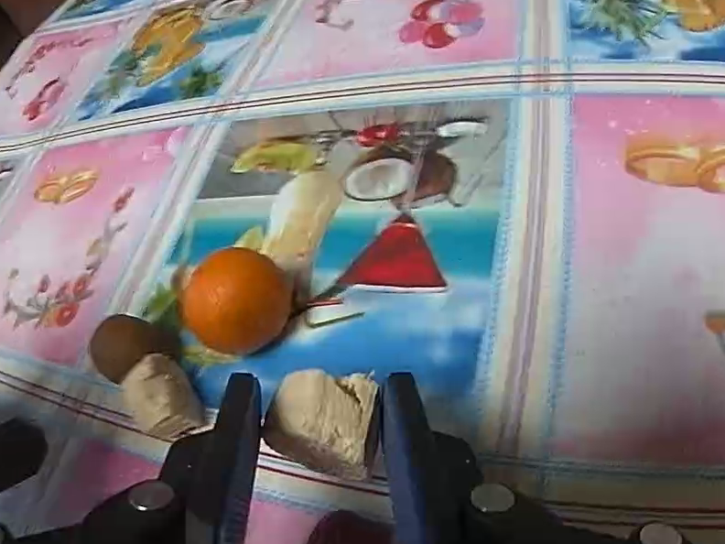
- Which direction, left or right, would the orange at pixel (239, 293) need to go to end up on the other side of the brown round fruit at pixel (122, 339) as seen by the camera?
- left
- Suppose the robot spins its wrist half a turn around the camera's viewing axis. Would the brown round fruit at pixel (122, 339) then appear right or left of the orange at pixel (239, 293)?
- right
